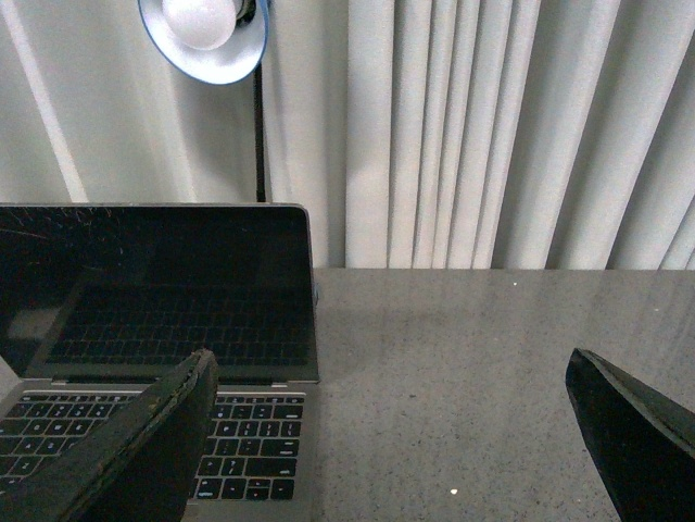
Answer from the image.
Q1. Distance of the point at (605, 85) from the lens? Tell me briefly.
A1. Approximately 525 mm.

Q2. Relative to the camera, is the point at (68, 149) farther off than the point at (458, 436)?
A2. Yes

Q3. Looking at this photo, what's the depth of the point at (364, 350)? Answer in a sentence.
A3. I'd estimate 488 mm.

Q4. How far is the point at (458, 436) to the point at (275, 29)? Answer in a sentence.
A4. That's roughly 453 mm.

